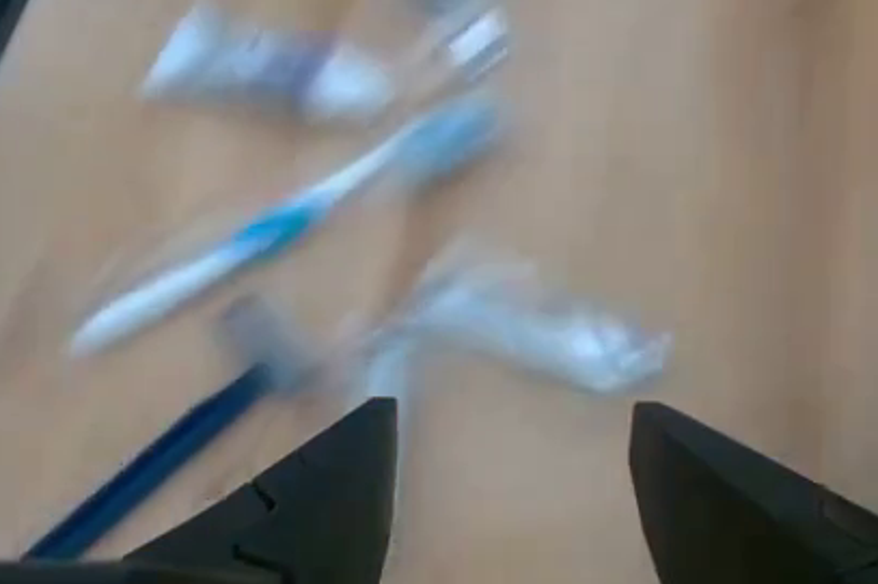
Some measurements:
Relative to the jaws, the side-to-side position of the slim toothbrush at pixel [285, 227] is 7.2 centimetres to the left.
The slim toothbrush at pixel [285, 227] lies ahead of the gripper tips, along the gripper axis, by 14.0 centimetres.
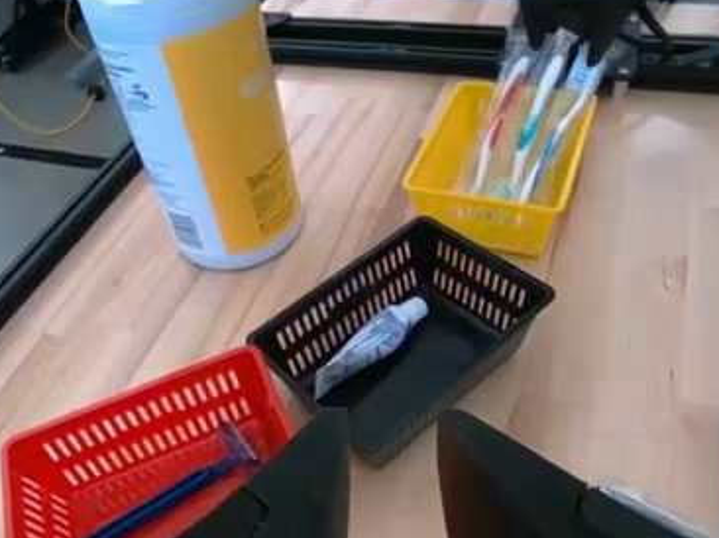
Relative to the jaws, the side-to-side position of the blue razor is 10.8 centimetres to the left.
The white tube lies ahead of the gripper tips, along the gripper axis, by 27.9 centimetres.
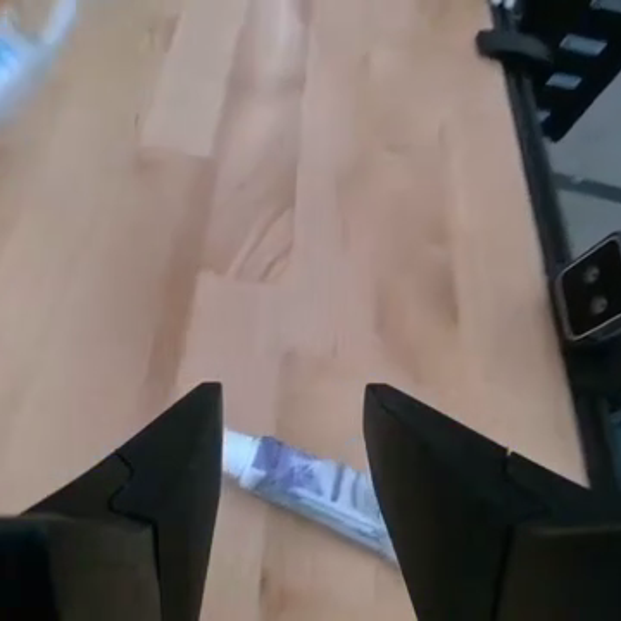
Relative to the jaws, the side-to-side position of the small tube at pixel [314, 489] is 1.6 centimetres to the right.
The small tube at pixel [314, 489] lies ahead of the gripper tips, along the gripper axis, by 8.3 centimetres.
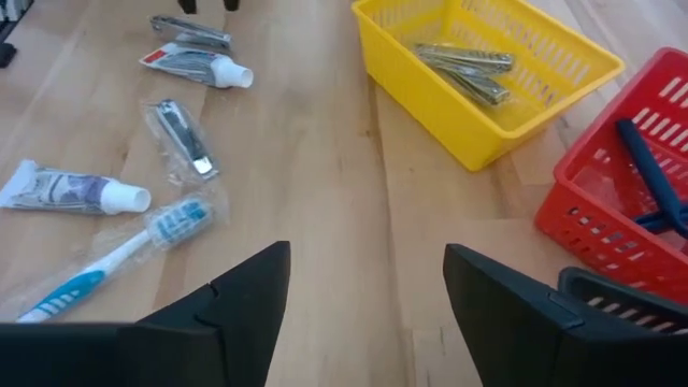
Relative to the jaws, the side-to-side position of the toothbrush at pixel [113, 263] is 14.2 centimetres to the left.
The toothbrush at pixel [113, 263] lies ahead of the gripper tips, along the gripper axis, by 7.7 centimetres.
